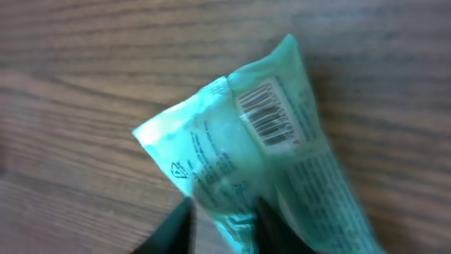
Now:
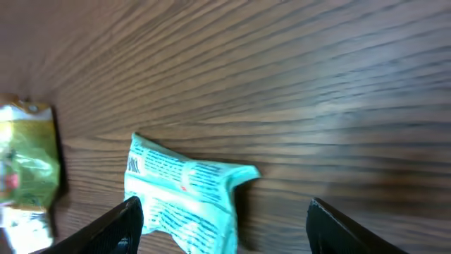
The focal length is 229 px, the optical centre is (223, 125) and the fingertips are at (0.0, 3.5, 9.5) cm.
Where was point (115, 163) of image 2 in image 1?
[99, 131]
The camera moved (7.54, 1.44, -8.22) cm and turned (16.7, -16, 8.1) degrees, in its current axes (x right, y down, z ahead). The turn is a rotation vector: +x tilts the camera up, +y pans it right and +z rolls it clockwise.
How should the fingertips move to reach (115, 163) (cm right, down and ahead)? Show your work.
In image 1: (99, 131)
Lens distortion: small
Corrected for the turn = (99, 131) rotated by (-16.7, 16, -8.1) degrees = (175, 209)
Shift in x = 175 − 115 = 60 px
Pixels from centre = 175 − 223 = -48 px
Depth = (focal length × move right − pixels from centre × move ahead) / shift = (229 × 7.54 − (-48) × (-8.22)) / 60 = (1726.66 − 394.56) / 60 = 1332.1 / 60 = 22.2 cm
Right of the camera = (x − centre x) × depth / focal length = (115 − 223) × 22.2 / 229 = -10.5 cm
Down from the camera = (y − centre y) × depth / focal length = (163 − 125) × 22.2 / 229 = 3.7 cm
Offset = (right, down, depth) − fingertips = (-10.5, 3.7, 22.2) − (0.0, 3.5, 9.5) = (-10.5, 0.2, 12.7) cm
Would the fingertips close on that exact spot? no
